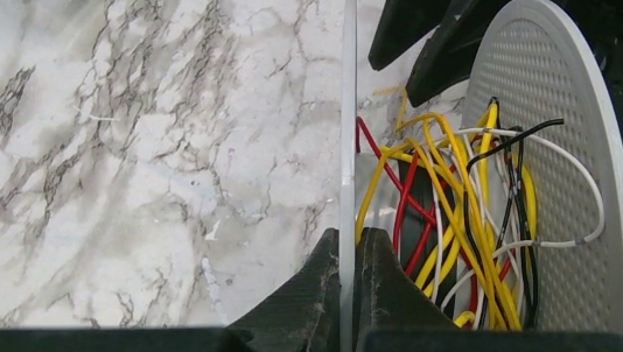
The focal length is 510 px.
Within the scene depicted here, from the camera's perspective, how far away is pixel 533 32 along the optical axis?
0.534ft

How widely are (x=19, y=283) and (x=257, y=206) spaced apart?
0.588ft

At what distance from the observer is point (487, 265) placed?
0.509 ft

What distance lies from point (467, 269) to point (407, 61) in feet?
1.009

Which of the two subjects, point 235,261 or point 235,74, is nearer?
point 235,261

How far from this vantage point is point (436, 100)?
0.426m

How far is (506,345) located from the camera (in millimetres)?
32

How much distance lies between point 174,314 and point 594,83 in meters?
0.340

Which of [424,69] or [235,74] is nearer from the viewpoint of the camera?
[424,69]

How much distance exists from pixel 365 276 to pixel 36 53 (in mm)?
444

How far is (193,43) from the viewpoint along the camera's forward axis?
45.3 centimetres

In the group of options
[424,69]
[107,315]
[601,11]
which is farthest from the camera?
[601,11]

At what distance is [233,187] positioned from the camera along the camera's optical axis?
1.356ft

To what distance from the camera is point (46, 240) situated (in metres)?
0.409

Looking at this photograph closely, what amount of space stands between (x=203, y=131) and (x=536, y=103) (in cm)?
31.5

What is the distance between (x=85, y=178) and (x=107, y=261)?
69mm

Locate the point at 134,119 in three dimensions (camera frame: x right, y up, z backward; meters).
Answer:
(-0.142, 0.046, -0.435)

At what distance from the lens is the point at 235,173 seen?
41.7 cm

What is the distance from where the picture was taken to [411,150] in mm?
194

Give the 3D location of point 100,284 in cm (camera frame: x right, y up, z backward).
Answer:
(-15.3, -8.1, -39.7)

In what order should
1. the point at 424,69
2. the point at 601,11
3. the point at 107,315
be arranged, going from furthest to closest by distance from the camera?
the point at 601,11
the point at 107,315
the point at 424,69

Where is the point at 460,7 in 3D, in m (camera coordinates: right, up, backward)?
(0.078, 0.089, -0.257)
